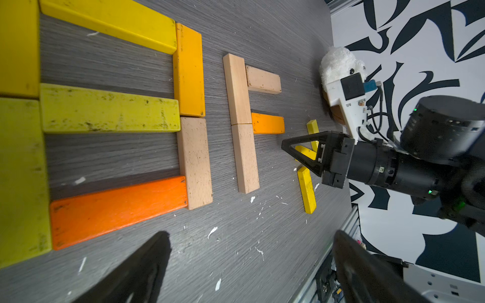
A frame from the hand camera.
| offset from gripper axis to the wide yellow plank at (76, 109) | 11.9 cm to the left, then 5.6 cm up |
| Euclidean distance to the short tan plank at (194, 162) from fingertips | 10.5 cm |
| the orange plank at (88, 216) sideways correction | 11.1 cm to the left |
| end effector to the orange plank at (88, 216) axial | 2.3 cm |
